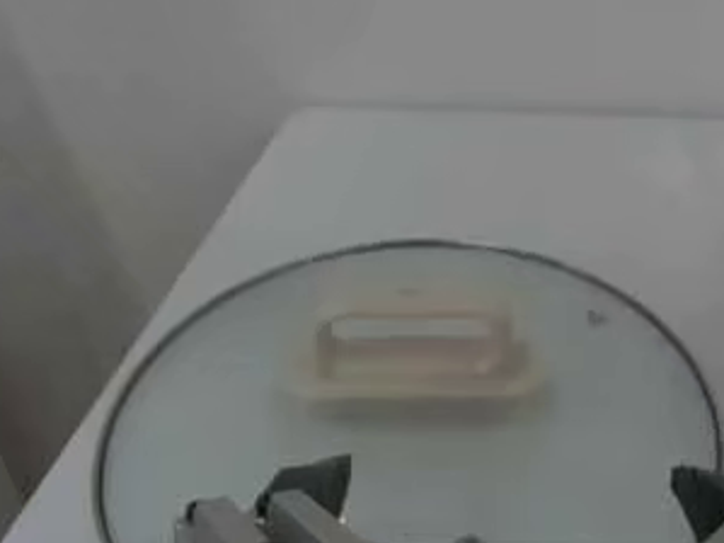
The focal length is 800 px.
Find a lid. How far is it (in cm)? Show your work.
Pixel: (449, 359)
Opposite edges: (99, 461), (697, 367)
Size in the image = sqrt((697 - 99)^2 + (461 - 367)^2) = 605 px
Physical size: about 28.0 cm
Depth = focal length * physical size / size in the image = 800 * 28.0 / 605 = 37.0 cm
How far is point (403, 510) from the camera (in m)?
0.323
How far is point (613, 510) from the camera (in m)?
0.324
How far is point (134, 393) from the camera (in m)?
0.377
